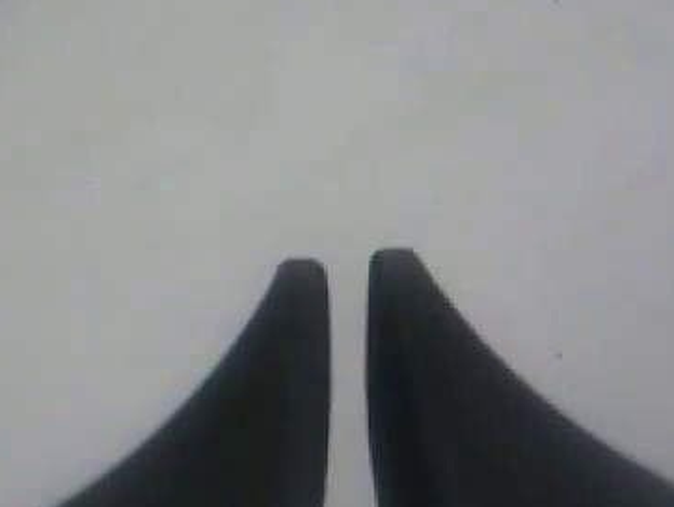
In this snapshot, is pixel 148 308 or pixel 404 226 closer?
pixel 404 226

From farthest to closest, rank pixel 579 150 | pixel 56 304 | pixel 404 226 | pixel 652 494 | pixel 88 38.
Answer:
pixel 56 304 > pixel 88 38 > pixel 404 226 > pixel 579 150 > pixel 652 494

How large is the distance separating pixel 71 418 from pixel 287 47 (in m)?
0.193

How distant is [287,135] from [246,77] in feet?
0.093

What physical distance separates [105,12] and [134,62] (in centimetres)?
2.5

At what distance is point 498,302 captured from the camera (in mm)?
348

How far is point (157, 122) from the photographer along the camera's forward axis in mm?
375

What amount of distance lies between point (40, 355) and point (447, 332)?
346mm

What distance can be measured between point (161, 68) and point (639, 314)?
0.682 feet

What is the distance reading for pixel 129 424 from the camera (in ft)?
1.344

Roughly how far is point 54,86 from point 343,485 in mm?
205

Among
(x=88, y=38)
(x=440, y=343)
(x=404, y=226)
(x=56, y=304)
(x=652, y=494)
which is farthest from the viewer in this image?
(x=56, y=304)

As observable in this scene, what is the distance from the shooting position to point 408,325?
0.352 ft

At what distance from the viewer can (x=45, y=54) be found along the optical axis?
1.263ft

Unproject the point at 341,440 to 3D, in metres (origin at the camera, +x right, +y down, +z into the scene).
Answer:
(0.002, 0.074, 0.380)

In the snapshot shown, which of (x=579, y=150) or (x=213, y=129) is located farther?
(x=213, y=129)

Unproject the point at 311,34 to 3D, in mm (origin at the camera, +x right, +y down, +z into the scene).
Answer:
(-10, -84, 347)

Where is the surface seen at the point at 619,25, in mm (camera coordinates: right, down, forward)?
(98, -79, 313)

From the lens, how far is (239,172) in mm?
369

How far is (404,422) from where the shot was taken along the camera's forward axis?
0.337ft

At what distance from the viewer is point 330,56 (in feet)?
1.138

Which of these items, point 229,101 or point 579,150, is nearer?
point 579,150

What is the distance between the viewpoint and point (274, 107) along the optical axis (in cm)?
35.9
